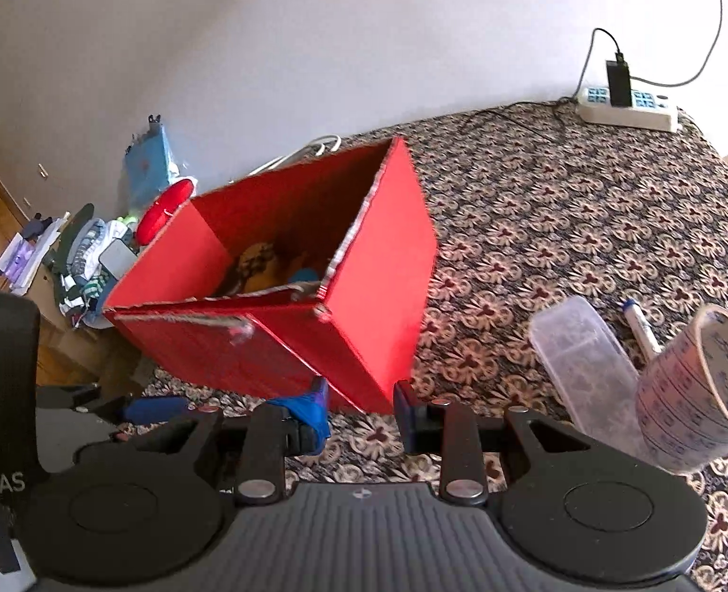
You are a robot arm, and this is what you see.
Which is further into the scene, the white marker located at (x=641, y=328) or pixel (x=426, y=155)? -> Pixel (x=426, y=155)
Depth of pixel (x=249, y=361) from the viewer? No need to be exact. -> Roughly 245 mm
Which is farther out, the power strip located at (x=625, y=113) or pixel (x=80, y=203)? -> Pixel (x=80, y=203)
what is distance of pixel (x=345, y=48) to the camera
No need to be exact. -> Roughly 548 mm
